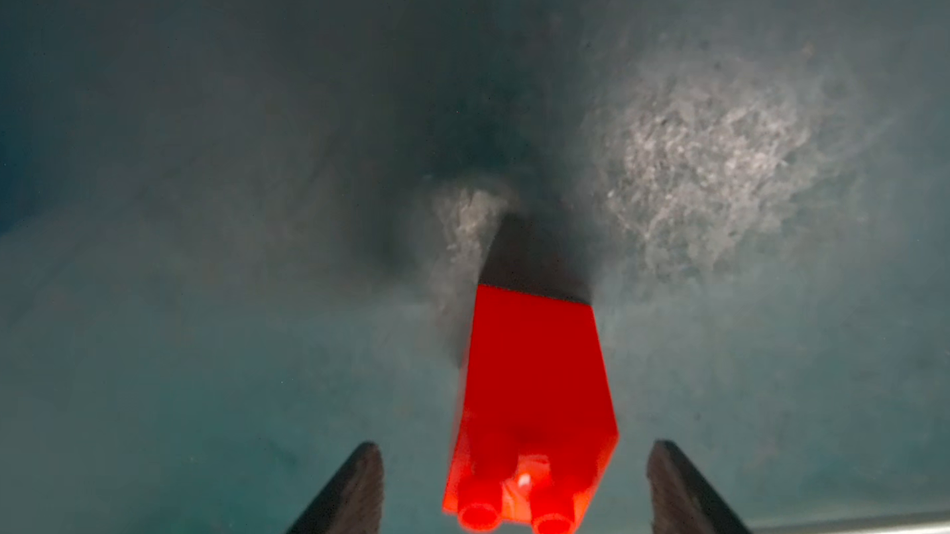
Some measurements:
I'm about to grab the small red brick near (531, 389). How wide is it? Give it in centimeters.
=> 3
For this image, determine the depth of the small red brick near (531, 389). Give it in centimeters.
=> 9
